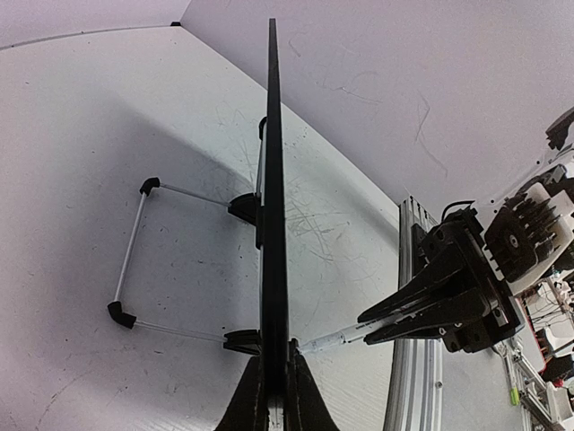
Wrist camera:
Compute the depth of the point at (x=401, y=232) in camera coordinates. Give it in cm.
61.5 cm
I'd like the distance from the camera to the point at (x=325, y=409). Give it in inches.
2.5 in
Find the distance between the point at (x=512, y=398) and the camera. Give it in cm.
48.2 cm
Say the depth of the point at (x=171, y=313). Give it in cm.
23.9 cm
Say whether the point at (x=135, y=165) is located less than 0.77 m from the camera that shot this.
yes
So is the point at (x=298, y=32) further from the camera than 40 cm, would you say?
yes
